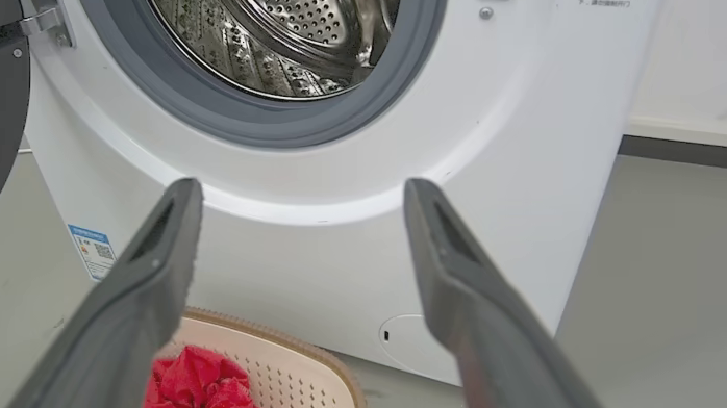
Query: Estimate the camera's range to pixel (656,286). [mm]
Result: 793 millimetres
Query: For this image, determine the depth of pixel (34,305). [mm]
Result: 744 millimetres
Query: I'd like the distance from the camera to pixel (250,50). [mm]
Result: 737 millimetres
